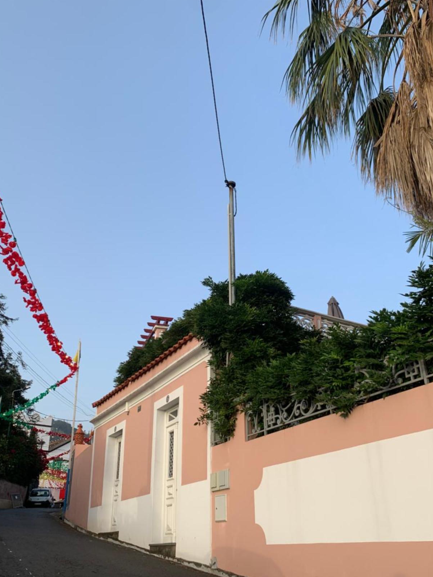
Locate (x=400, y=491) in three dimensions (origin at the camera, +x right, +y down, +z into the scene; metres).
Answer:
(1.63, 1.80, 5.02)

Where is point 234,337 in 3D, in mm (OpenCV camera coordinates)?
(277, 740, 8433)

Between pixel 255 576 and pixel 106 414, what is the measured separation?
9212mm

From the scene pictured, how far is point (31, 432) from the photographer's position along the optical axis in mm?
43248

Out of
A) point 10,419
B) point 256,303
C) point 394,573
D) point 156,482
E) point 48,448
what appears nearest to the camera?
point 394,573

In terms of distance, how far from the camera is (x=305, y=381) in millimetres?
6423

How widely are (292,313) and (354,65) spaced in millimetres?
3993

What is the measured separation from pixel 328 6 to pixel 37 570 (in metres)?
8.36

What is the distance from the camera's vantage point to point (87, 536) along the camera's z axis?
1396 cm

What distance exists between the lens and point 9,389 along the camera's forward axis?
118 feet

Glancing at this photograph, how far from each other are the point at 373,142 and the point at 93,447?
12505 mm

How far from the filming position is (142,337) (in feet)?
68.0

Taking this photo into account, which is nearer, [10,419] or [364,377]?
[364,377]

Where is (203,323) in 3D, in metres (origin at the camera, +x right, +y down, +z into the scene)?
(-0.20, 0.54, 8.60)

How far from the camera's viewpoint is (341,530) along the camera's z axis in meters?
5.61

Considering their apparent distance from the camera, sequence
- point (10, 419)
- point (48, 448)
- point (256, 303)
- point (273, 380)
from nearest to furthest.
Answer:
point (273, 380), point (256, 303), point (10, 419), point (48, 448)

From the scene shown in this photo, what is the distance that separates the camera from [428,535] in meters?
4.66

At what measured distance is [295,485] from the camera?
21.2 feet

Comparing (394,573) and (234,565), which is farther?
(234,565)

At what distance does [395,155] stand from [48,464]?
5774cm

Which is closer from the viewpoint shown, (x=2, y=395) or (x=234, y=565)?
(x=234, y=565)

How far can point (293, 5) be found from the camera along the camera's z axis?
7388mm

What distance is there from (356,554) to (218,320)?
154 inches
